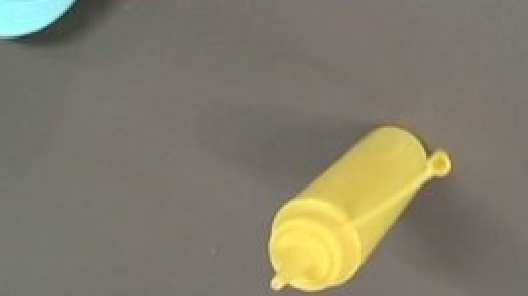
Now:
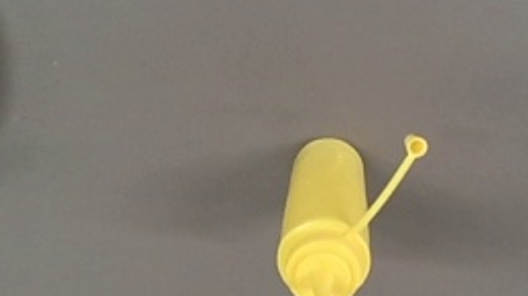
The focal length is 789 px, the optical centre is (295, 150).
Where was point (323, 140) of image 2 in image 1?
[396, 129]
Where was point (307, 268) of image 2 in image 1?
[289, 242]
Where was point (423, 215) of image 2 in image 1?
[472, 242]
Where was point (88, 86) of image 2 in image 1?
out of view
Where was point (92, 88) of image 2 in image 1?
[199, 2]
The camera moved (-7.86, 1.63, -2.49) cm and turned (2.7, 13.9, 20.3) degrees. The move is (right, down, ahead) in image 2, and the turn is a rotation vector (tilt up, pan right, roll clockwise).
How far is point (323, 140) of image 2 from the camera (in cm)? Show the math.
Same point in image 1: (396, 129)
Lens distortion: small
Corrected for the turn = (396, 129) rotated by (-2.7, -13.9, -20.3) degrees = (201, 166)
Disparity in x = 201 - 323 = -122 px
Pixels from centre = 201 - 295 = -94 px
Depth = (focal length * move right - pixels from centre * move ahead) / disparity = (789 * (-7.86) - (-94) * (-2.49)) / (-122) = (-6201.54 - 234.06) / (-122) = -6435.6 / (-122) = 52.8 cm
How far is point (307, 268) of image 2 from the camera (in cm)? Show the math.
Same point in image 1: (289, 242)
Lens distortion: small
Corrected for the turn = (289, 242) rotated by (-2.7, -13.9, -20.3) degrees = (138, 313)
Disparity in x = 138 - 307 = -169 px
Pixels from centre = 138 - 295 = -157 px
Depth = (focal length * move right - pixels from centre * move ahead) / disparity = (789 * (-7.86) - (-157) * (-2.49)) / (-169) = (-6201.54 - 390.93) / (-169) = -6592.47 / (-169) = 39.0 cm
